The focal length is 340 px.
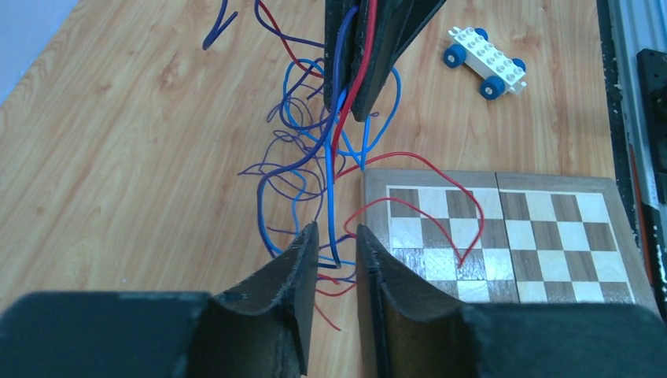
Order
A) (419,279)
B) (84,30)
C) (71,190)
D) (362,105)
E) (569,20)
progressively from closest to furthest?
1. (419,279)
2. (362,105)
3. (71,190)
4. (84,30)
5. (569,20)

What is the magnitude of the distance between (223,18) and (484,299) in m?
0.45

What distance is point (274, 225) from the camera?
0.35m

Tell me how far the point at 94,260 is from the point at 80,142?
0.435 feet

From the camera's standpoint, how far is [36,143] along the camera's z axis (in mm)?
353

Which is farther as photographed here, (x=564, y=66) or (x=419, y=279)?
(x=564, y=66)

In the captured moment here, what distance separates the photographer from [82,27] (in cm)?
41.3

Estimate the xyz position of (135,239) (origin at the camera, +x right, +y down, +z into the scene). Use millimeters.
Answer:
(-198, 46, 328)

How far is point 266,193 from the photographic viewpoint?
35.9 centimetres

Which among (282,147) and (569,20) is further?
(569,20)

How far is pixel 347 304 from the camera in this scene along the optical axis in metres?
0.33

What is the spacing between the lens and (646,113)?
44.7cm

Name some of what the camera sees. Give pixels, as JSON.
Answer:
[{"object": "cables", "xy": [314, 157]}]

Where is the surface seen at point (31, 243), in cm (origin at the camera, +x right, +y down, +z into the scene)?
(-29.1, 4.9, 31.7)

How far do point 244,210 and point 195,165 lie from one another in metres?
0.07

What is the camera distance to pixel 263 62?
0.42 metres

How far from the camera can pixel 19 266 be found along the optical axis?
0.31m

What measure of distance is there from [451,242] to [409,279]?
0.859 ft
